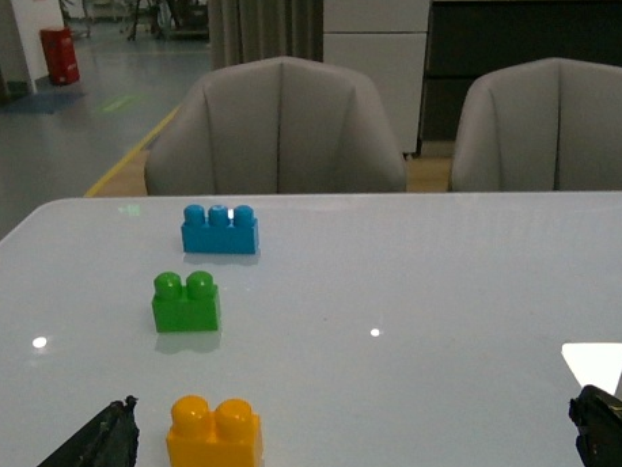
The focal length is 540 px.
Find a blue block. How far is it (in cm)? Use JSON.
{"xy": [215, 235], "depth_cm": 69.4}
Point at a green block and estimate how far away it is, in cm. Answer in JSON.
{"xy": [188, 307], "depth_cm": 53.8}
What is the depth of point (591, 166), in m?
1.012
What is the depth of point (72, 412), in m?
0.465
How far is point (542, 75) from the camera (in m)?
1.013
